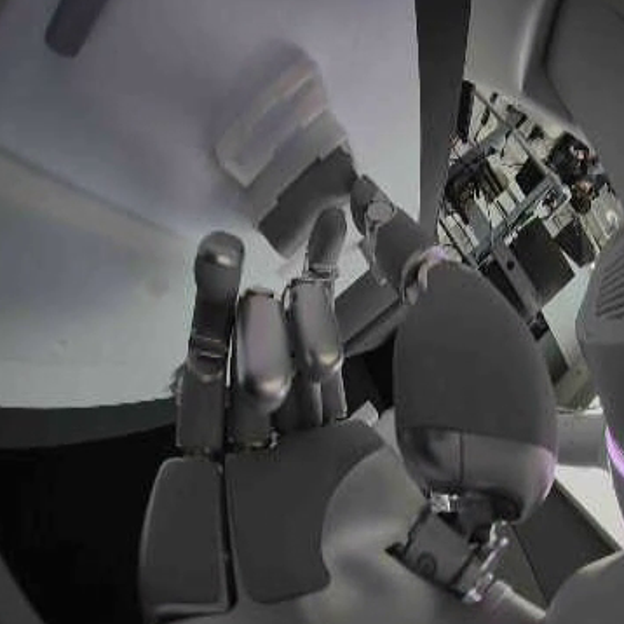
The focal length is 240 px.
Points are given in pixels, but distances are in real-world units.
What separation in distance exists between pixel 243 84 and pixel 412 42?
0.314 feet

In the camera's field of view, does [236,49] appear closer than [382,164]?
Yes

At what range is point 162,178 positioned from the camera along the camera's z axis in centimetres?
9.4

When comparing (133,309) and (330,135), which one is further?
(133,309)

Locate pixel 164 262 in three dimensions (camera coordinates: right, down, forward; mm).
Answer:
(-94, -23, 133)

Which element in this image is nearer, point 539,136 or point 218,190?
point 218,190

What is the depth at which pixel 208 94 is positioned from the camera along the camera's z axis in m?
0.076

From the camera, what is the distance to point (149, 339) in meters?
0.180

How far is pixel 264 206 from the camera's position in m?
0.129

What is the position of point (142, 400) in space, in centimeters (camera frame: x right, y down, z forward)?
(-22.2, 9.4, 25.9)

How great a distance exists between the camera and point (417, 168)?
0.628ft

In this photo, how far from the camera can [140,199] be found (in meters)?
0.094

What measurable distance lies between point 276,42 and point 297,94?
23mm

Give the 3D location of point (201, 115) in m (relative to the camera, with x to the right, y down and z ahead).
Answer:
(-0.050, -0.065, 0.081)

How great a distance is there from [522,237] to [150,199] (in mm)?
1404

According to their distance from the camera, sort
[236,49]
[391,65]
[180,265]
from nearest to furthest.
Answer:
[236,49]
[391,65]
[180,265]

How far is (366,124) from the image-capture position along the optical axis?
0.412 ft

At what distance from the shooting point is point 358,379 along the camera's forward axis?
2.194 m

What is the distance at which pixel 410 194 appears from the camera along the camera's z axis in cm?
22.3

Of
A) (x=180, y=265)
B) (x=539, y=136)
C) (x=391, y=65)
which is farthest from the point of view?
(x=539, y=136)

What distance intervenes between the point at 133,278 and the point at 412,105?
0.675 ft

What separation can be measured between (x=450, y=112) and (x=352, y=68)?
0.123 meters
